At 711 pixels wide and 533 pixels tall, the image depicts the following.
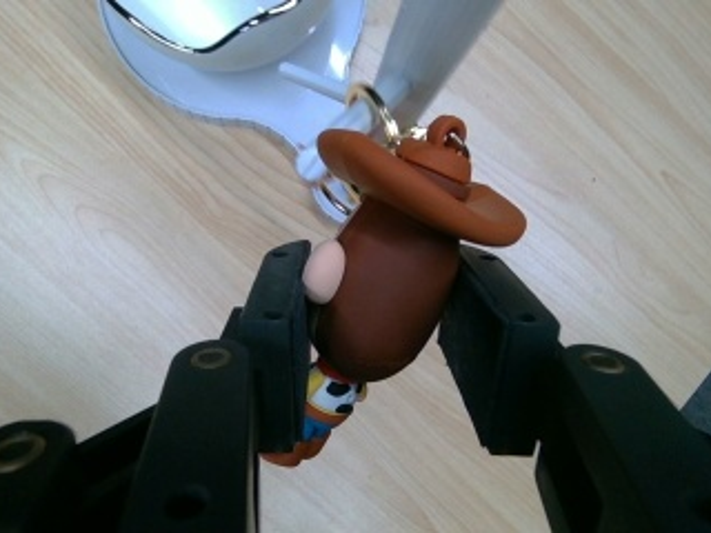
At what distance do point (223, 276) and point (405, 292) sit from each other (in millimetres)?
241

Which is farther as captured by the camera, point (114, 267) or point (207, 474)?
point (114, 267)

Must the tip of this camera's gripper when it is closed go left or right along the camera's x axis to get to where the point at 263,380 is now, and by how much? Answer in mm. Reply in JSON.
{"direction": "left", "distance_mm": 20}

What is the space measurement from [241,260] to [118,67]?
0.484 feet

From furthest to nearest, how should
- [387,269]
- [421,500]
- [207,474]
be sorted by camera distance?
[421,500], [387,269], [207,474]

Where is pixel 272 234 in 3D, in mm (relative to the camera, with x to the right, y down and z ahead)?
(-55, -21, 316)

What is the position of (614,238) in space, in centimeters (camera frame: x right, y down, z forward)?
(18.2, -2.0, 34.5)

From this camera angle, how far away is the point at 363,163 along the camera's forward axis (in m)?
0.083

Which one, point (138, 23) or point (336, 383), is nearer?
point (336, 383)

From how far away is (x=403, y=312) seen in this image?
0.297ft

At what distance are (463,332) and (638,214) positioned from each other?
31.4 cm

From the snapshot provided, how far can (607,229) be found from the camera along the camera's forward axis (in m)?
0.344

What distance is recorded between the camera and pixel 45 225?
0.981ft

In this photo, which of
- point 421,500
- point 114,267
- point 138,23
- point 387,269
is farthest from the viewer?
point 421,500

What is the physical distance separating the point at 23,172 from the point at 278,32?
0.189 meters

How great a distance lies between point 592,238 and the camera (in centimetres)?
34.3

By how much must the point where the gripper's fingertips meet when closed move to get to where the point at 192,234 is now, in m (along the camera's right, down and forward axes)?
(-0.111, -0.027, 0.197)

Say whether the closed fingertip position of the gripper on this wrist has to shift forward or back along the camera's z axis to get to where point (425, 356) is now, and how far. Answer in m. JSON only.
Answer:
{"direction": "forward", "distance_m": 0.215}

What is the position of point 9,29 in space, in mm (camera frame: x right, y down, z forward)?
(-220, -151, 297)

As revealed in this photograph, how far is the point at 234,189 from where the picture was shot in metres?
0.313

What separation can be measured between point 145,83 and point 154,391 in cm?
19.5

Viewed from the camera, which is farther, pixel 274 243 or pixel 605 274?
pixel 605 274

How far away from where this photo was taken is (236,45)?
24.0 cm

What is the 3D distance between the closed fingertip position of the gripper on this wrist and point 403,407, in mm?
232

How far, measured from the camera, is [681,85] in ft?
1.154

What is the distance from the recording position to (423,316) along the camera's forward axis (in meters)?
0.093

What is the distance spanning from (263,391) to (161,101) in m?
0.286
